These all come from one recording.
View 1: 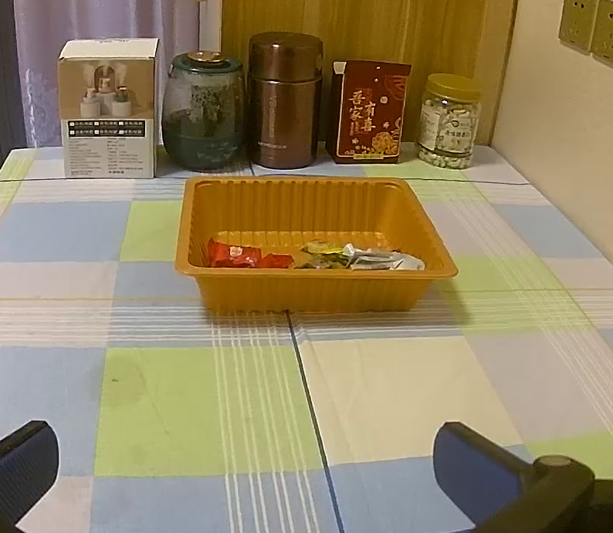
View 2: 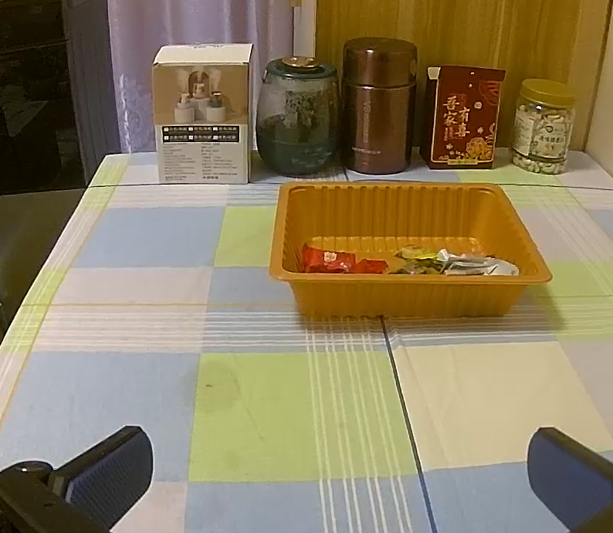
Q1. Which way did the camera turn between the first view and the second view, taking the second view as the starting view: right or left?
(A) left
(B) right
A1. (B) right

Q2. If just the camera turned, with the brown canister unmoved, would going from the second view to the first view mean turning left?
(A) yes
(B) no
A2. (B) no

